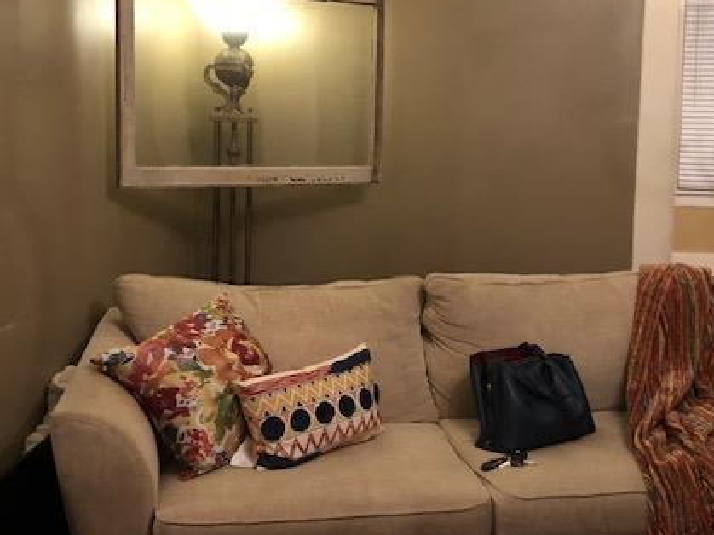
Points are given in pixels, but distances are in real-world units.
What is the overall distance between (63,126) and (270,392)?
940mm

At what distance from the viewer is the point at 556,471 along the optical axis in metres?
2.14

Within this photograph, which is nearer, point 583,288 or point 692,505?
point 692,505

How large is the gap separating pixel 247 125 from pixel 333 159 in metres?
0.33

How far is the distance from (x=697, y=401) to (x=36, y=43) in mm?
2091

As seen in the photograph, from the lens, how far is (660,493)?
2056mm

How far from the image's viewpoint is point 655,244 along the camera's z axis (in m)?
3.15

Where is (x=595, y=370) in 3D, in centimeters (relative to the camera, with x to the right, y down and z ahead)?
(72, 31, 258)

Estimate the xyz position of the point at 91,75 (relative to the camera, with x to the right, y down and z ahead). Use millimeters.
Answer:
(-785, -566, 2494)

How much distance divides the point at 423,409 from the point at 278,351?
484 mm

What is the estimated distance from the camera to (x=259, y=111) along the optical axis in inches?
123

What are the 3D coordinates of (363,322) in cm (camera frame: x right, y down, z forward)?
(2, 17, 257)

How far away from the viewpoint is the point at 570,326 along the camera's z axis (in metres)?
2.60

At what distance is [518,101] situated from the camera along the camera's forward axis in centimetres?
312

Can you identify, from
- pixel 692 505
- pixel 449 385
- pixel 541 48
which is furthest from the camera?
pixel 541 48

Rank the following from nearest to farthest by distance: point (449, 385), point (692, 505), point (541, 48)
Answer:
point (692, 505), point (449, 385), point (541, 48)

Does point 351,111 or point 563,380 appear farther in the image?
point 351,111

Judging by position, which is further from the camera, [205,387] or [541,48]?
[541,48]

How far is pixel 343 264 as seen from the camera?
3.27 m

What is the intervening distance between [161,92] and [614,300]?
62.5 inches

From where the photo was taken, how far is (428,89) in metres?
3.13

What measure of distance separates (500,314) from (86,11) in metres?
1.52

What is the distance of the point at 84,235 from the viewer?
251 centimetres
